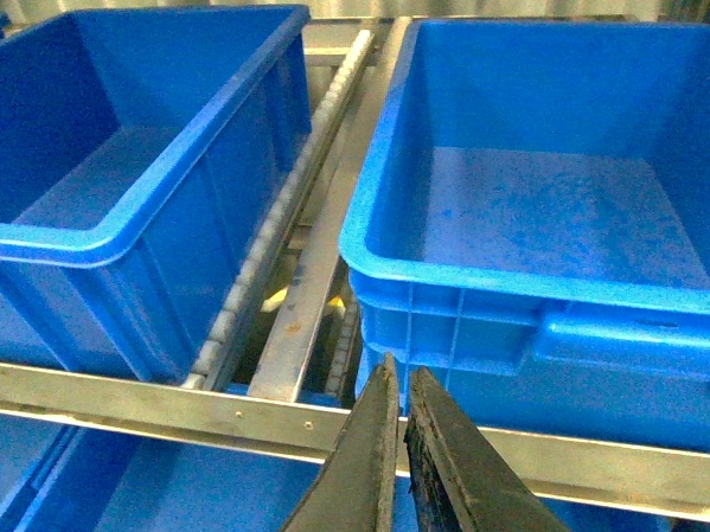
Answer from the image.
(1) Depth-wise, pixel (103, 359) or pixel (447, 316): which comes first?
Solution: Pixel (447, 316).
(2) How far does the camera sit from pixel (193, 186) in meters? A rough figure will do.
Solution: About 0.37 meters.
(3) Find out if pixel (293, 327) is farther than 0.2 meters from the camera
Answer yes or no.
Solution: Yes.
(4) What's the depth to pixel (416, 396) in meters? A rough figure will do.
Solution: About 0.09 meters.
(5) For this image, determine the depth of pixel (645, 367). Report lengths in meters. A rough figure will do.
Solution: About 0.22 meters.
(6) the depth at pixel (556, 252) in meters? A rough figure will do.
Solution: About 0.50 meters.
